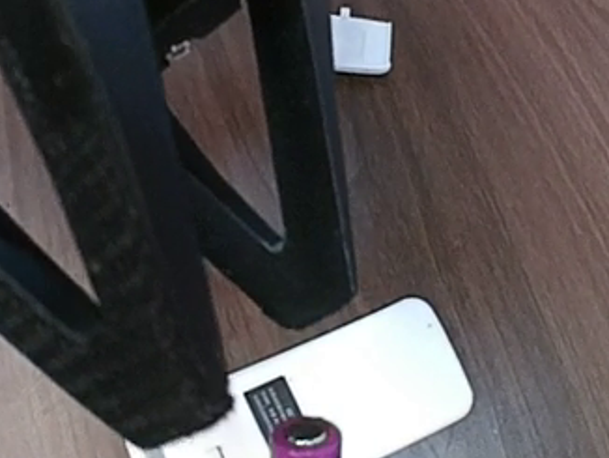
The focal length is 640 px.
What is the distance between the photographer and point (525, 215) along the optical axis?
0.284m

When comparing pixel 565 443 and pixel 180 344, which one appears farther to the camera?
pixel 565 443

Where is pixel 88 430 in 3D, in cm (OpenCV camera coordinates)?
(-8.9, 8.5, 24.5)

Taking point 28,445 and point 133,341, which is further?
point 28,445

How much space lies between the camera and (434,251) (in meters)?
0.277

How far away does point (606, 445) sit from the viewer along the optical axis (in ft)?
0.820

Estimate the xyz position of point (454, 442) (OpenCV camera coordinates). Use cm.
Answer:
(6.2, 8.9, 25.0)

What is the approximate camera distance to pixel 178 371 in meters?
0.064

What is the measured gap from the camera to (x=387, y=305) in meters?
0.268

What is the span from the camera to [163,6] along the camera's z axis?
0.356 feet

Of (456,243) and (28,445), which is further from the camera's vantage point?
(456,243)

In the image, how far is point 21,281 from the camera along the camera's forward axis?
68 mm

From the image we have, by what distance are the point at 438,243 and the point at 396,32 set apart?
4.52 inches

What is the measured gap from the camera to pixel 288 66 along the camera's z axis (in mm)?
100

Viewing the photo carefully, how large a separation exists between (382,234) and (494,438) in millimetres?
102

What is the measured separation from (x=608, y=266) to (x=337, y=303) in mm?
220

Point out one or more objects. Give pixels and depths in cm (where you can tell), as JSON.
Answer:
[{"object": "remote control", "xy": [331, 402]}, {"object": "counter", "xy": [585, 120], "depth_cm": 30.4}]

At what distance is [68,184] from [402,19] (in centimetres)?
29.1
